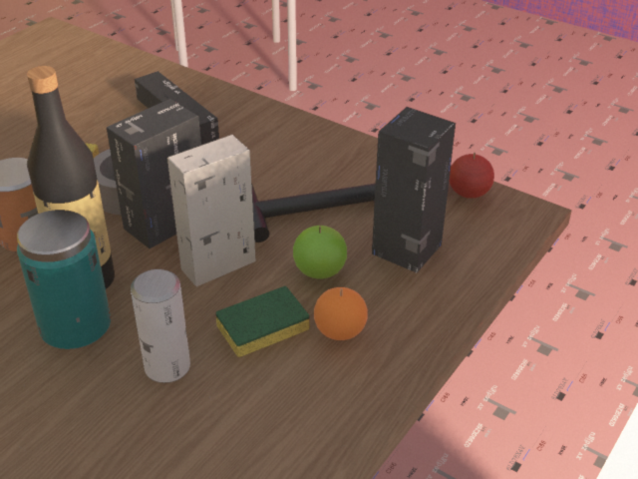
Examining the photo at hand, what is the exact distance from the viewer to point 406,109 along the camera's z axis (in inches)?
44.32

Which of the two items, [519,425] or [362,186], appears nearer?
[362,186]

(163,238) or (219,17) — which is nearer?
(163,238)

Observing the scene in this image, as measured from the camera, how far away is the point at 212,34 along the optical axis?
356.8 cm

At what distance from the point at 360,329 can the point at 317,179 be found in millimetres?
346

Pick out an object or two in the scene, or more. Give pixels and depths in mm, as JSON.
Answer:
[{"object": "box", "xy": [412, 187], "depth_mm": 1105}, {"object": "bottle", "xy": [64, 165], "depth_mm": 1024}]

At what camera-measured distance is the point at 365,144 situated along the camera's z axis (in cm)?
142.0

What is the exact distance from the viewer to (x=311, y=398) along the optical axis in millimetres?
1016

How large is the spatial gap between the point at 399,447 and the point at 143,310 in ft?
3.871

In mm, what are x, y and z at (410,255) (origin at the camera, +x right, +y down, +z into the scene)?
(119, 21, 1171)

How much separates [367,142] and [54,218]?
1.860 feet

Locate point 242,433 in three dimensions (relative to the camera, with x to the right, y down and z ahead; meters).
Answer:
(-0.083, 0.211, 0.978)

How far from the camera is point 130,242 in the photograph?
122.8cm

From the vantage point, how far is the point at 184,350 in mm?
1019

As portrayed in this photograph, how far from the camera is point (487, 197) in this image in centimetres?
131.3

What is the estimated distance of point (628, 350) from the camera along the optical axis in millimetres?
2243

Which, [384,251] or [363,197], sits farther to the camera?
[363,197]

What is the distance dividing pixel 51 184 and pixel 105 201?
0.782ft
